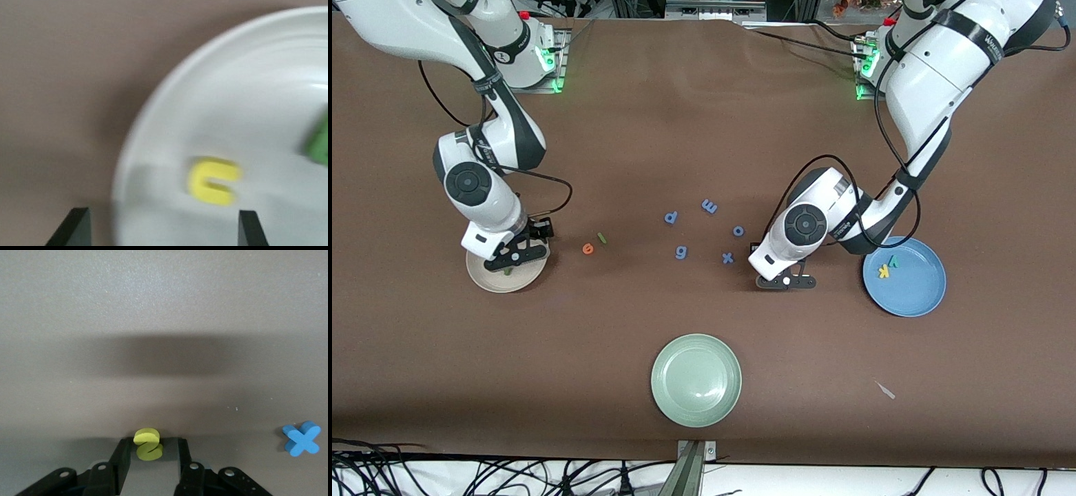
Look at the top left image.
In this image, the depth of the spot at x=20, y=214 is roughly 21.3 cm.
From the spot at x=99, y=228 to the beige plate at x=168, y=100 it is 8.8 cm.
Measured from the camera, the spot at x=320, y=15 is 16.4 cm away.
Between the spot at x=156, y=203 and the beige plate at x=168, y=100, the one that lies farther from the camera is the spot at x=156, y=203.
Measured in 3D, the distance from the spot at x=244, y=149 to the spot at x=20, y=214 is 12.6 cm.
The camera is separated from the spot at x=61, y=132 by 20.0 cm.
